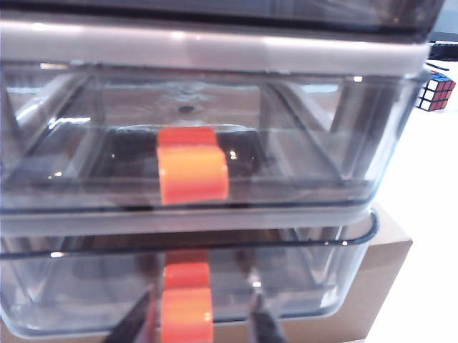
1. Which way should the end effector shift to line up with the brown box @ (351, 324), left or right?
From the hand's current position, the brown box @ (351, 324) is to the right.
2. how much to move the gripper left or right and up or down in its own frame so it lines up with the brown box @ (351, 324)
To line the gripper up with the brown box @ (351, 324) in its own frame, it should move 0.085m to the right and 0.113m down.
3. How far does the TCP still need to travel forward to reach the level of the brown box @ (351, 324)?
The forward offset of the brown box @ (351, 324) from the gripper's fingertips along the approach axis is 0.076m.
